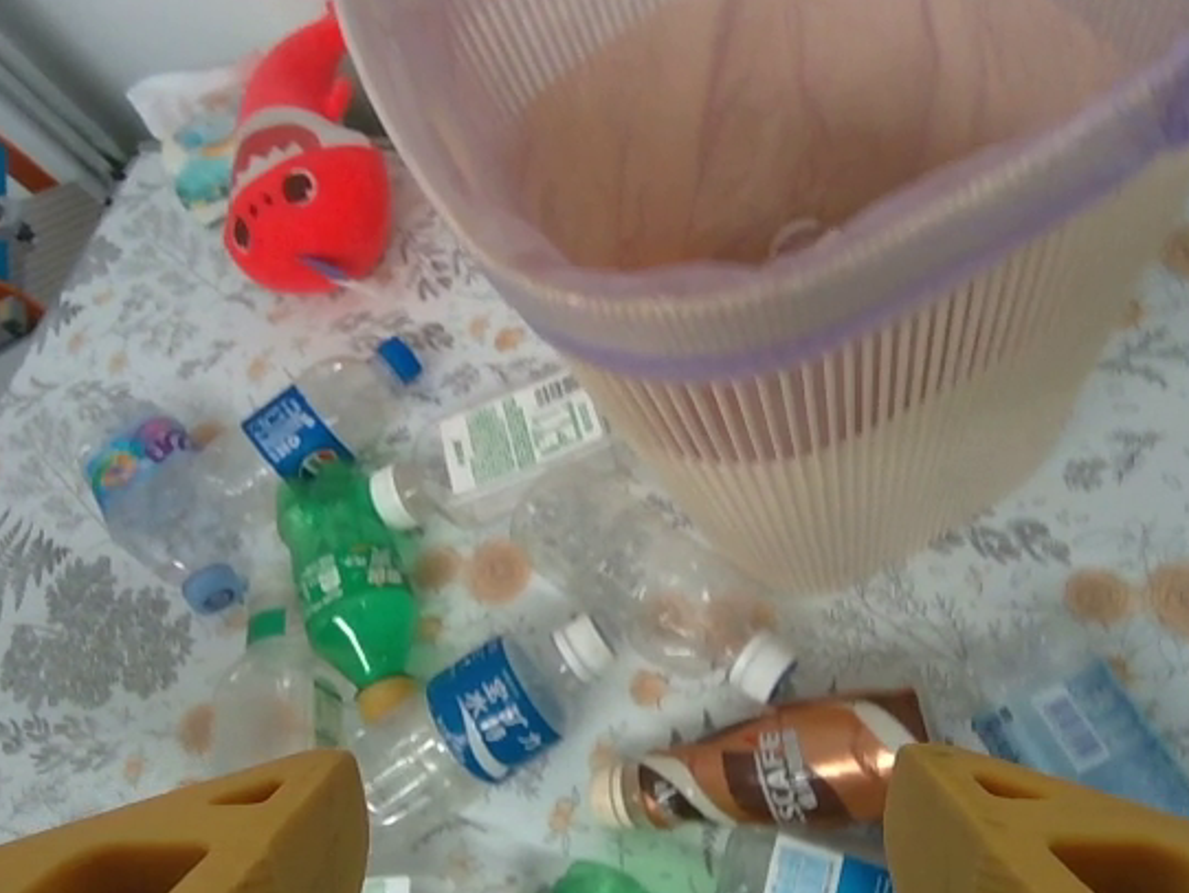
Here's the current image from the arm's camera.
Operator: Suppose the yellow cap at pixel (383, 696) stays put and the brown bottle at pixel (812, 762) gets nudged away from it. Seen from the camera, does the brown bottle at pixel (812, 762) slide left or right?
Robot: right
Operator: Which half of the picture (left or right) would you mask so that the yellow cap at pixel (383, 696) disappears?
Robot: left
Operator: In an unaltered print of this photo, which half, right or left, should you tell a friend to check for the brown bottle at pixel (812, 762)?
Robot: right
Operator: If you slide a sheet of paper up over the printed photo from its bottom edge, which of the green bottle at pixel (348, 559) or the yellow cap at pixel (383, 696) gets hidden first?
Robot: the yellow cap
